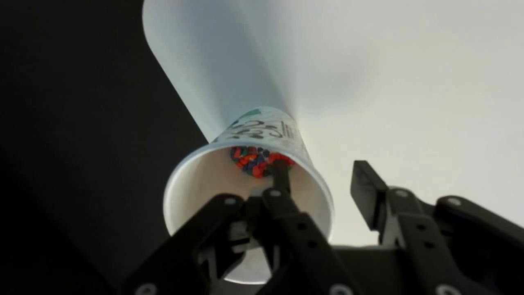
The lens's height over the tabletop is 24.1 centimetres.
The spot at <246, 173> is 1.6 centimetres above the tabletop.
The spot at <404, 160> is 0.0 centimetres above the tabletop.
